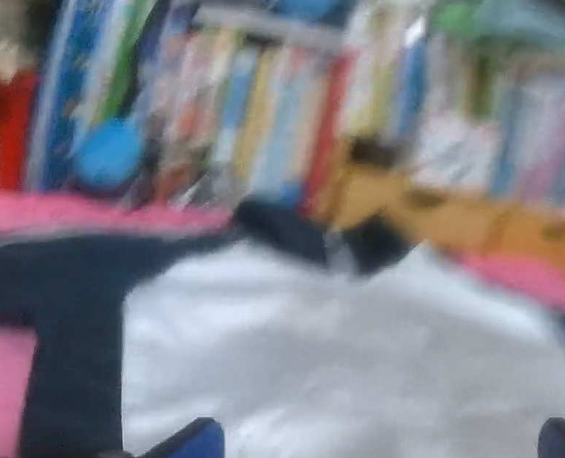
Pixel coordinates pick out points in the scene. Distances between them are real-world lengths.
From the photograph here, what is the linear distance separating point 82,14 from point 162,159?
192 mm

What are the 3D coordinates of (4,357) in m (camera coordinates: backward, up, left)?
(-0.276, -0.066, 0.161)

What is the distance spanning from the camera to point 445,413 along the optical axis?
0.958 ft

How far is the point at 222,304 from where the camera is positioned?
0.380 m

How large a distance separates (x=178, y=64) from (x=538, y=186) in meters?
0.533

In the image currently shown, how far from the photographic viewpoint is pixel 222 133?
2.130 feet

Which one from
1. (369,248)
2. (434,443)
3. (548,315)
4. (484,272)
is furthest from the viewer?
(484,272)

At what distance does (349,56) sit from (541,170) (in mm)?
345

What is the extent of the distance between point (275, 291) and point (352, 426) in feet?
0.580

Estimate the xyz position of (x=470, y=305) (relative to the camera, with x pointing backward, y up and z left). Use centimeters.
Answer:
(-48.5, -7.0, -17.4)

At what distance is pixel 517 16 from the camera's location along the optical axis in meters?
0.727

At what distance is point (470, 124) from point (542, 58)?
0.188 metres

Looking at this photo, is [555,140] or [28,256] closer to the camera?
[28,256]

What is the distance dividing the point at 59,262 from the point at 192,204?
0.779 feet

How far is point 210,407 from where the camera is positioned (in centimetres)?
25.4

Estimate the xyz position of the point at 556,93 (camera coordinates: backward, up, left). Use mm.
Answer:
(-705, 208, -386)

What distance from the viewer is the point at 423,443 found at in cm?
25.7

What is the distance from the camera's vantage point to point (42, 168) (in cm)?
55.8

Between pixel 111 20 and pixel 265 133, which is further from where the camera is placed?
pixel 265 133

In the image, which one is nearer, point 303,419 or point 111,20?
point 303,419

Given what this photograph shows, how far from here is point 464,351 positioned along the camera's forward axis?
0.387 meters

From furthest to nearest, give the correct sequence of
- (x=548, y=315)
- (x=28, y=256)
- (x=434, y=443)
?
(x=548, y=315) > (x=28, y=256) > (x=434, y=443)

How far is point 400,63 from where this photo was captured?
2.292ft
